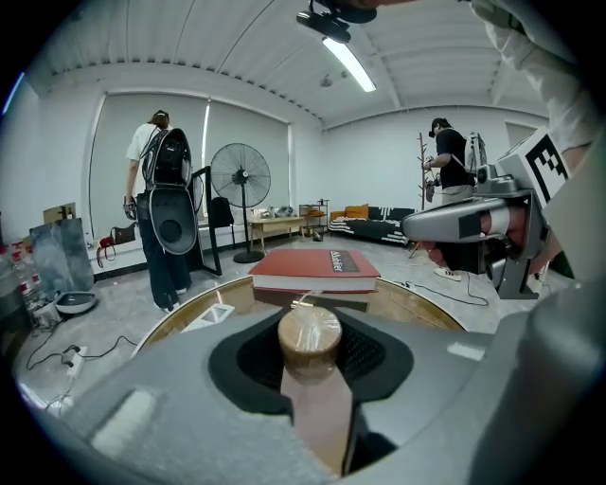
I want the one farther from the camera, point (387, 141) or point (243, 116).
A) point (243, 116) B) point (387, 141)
B
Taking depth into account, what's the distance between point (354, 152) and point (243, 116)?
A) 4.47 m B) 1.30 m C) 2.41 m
C
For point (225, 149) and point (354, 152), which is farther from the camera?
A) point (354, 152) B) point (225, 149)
A
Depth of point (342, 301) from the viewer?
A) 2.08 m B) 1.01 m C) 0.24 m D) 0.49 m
C
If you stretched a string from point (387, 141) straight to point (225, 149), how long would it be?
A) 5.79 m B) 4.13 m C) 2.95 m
C
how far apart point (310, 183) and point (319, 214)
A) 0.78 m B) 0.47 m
A
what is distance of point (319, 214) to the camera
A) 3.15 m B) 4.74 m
A
